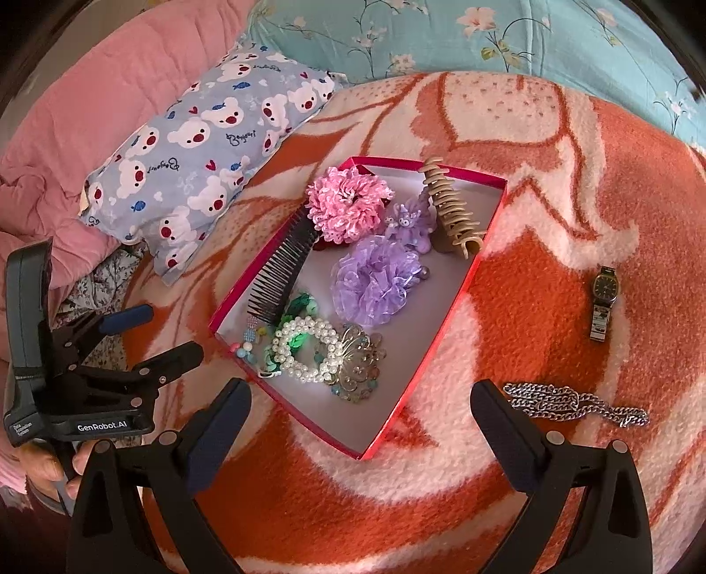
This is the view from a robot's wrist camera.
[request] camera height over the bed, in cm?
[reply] 20.3 cm.
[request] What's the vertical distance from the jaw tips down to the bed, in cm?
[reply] 7.8 cm.
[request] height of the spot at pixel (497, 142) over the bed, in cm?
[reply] 3.6 cm.
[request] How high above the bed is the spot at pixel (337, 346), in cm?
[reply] 1.5 cm.
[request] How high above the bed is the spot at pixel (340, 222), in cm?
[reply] 3.5 cm.
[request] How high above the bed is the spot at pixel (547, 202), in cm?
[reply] 1.6 cm.
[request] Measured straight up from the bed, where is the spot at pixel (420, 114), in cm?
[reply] 4.4 cm.
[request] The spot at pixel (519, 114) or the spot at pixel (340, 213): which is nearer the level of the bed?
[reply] The spot at pixel (340, 213).
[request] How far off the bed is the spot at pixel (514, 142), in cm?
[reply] 3.8 cm.
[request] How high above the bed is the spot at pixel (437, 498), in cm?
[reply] 0.0 cm.
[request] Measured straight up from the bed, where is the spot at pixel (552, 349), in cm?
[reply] 0.0 cm.
